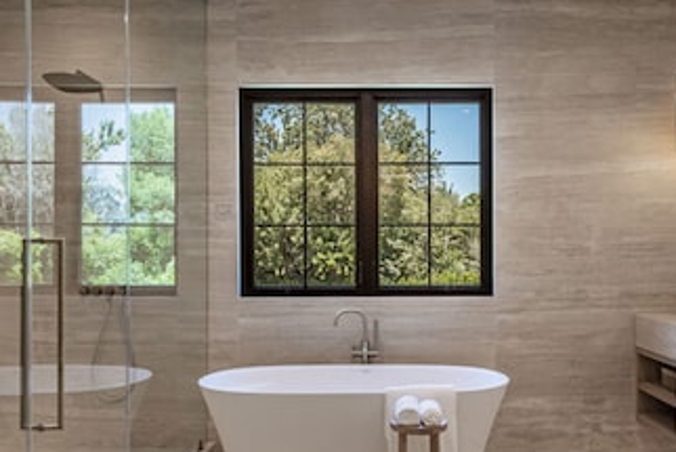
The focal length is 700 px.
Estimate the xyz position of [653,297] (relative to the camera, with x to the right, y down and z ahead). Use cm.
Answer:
(181, 41, 389)

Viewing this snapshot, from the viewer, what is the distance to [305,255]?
4.09 metres

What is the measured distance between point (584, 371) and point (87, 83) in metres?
2.95

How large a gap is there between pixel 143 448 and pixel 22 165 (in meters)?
1.46

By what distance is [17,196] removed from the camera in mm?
2034

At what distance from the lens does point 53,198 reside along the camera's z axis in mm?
2242

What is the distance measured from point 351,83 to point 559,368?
2.01m

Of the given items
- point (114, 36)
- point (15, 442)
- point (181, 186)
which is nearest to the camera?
point (15, 442)

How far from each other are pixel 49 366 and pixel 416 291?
89.6 inches

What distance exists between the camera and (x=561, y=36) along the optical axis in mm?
3983

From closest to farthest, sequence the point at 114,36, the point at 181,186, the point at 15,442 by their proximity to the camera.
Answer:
the point at 15,442 → the point at 114,36 → the point at 181,186

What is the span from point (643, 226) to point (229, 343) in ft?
8.04

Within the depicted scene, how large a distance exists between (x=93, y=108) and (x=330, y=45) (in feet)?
5.91

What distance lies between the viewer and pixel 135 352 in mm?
2908

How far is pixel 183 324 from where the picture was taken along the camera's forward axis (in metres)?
3.59

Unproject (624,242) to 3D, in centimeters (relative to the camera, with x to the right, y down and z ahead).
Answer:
(164, 10, 391)

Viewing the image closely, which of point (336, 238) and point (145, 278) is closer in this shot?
point (145, 278)

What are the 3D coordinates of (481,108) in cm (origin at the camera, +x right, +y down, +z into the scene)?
(84, -68, 408)

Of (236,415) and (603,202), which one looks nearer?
(236,415)

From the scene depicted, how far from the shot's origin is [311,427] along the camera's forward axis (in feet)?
10.1

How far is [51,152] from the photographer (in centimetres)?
224

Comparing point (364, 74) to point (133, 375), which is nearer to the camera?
point (133, 375)

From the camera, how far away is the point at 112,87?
108 inches
